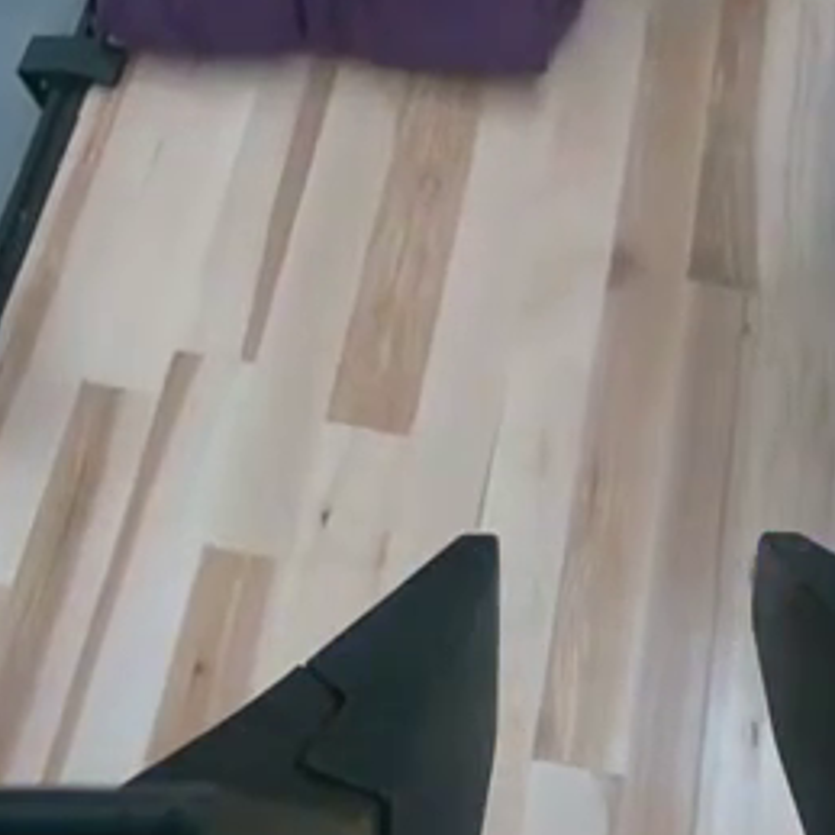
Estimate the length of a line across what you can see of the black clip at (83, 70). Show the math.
Real size ≈ 6.0 cm
Edge pixels: (20, 70), (120, 70)
Apparent size = 120 - 20 = 100 px
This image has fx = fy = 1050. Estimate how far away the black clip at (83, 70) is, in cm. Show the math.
Depth = focal length * real size / apparent size = 1050 * 6.0 / 100 = 63.0 cm
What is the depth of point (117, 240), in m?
0.577
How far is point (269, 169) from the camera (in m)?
0.603
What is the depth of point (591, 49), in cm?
64.9
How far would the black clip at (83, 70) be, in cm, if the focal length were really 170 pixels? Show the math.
Depth = focal length * real size / apparent size = 170 * 6.0 / 100 = 10.2 cm
